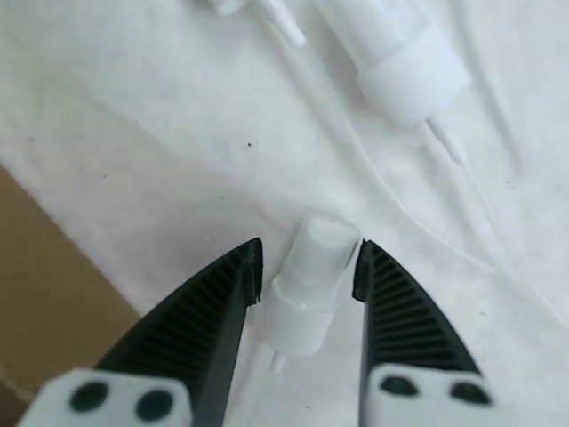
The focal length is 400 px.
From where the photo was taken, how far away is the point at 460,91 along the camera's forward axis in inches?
5.29

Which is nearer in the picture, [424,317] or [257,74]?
[424,317]

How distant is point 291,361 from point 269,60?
0.399ft

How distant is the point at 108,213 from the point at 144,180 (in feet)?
0.068

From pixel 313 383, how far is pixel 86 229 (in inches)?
4.51

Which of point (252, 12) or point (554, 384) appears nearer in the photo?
point (252, 12)

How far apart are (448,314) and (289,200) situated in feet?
0.261

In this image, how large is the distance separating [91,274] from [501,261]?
0.159 metres

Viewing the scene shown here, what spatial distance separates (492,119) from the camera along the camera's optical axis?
137 millimetres

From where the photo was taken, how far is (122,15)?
0.439 feet

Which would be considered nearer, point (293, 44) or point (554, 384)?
point (293, 44)

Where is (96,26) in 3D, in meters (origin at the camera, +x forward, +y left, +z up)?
(0.135, 0.066, 0.063)

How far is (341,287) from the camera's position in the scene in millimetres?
160

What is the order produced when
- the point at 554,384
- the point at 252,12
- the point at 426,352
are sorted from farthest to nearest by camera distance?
the point at 554,384 → the point at 252,12 → the point at 426,352

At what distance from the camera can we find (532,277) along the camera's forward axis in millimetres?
154

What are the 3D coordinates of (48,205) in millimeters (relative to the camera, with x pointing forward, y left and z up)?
(156, 95, 3)

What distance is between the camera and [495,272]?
15.4cm

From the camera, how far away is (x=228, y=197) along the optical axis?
0.497 ft

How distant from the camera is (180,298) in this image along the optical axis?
0.107m

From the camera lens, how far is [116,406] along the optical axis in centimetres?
7.1

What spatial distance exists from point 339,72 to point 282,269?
7.5cm

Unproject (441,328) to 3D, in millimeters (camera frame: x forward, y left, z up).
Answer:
(96, -36, -28)

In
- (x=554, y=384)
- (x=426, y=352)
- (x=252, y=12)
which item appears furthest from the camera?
(x=554, y=384)
